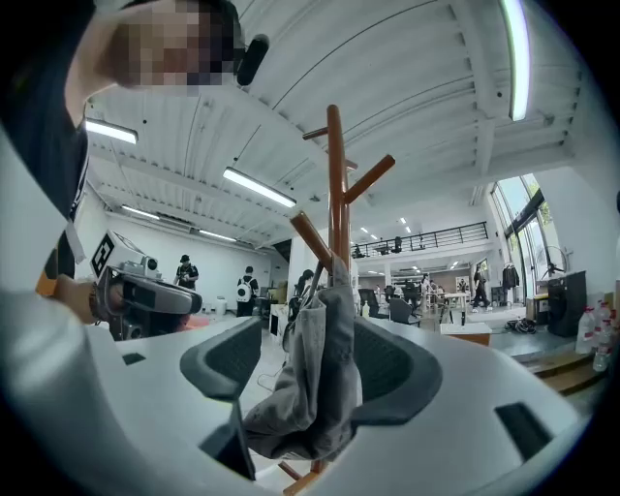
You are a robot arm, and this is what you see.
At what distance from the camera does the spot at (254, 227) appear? Roughly 4.54 m.
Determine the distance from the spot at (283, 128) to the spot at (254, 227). Roughly 3.51 m.
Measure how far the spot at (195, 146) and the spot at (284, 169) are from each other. Roughly 1.48 m.
